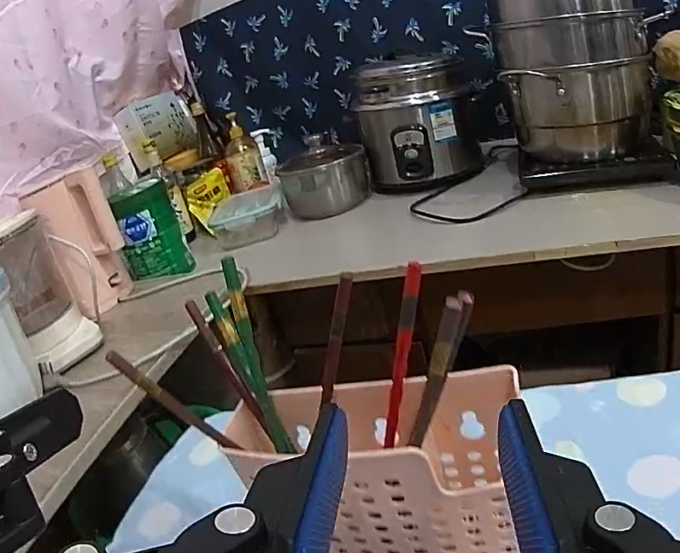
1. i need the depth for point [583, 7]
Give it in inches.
The estimated depth of point [583, 7] from the camera is 27.5 inches.
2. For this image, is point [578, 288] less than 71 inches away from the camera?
Yes.
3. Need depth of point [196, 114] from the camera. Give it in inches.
The depth at point [196, 114] is 48.3 inches.
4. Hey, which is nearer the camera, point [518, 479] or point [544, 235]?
Of point [518, 479] and point [544, 235], the lower depth value goes to point [518, 479].
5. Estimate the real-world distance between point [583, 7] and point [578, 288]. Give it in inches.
In the real scene, point [583, 7] and point [578, 288] are separated by 18.2 inches, point to point.
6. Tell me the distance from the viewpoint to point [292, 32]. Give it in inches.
The range from the camera to point [292, 32] is 48.3 inches.
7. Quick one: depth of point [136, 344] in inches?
Along the camera's viewing axis, point [136, 344] is 27.6 inches out.
